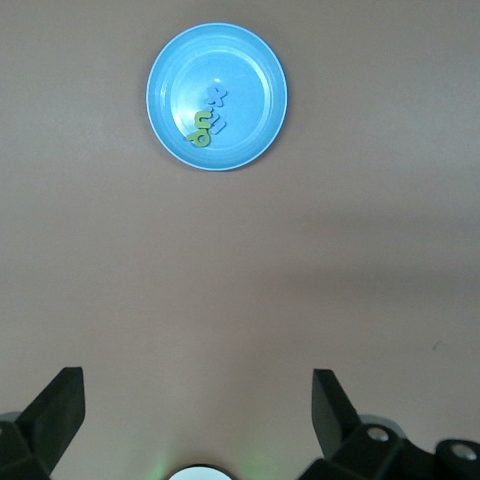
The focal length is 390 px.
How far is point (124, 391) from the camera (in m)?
0.666
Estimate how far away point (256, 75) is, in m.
0.553
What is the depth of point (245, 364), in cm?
64.8
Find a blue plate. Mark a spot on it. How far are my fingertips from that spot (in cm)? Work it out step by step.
Where the fingertips would meet: pixel (197, 390), depth ≈ 16.4 cm
Blue plate: pixel (248, 66), depth ≈ 55.1 cm
Ahead = object depth − fingertip depth = 55.1 − 16.4 = 38.7 cm
Right of the fingertips ≈ 4.8 cm
Down from the fingertips ≈ -31.6 cm
Straight-line distance = √(ahead² + right² + down²) = √(38.7² + 4.8² + (-31.6)²) = 50.2 cm
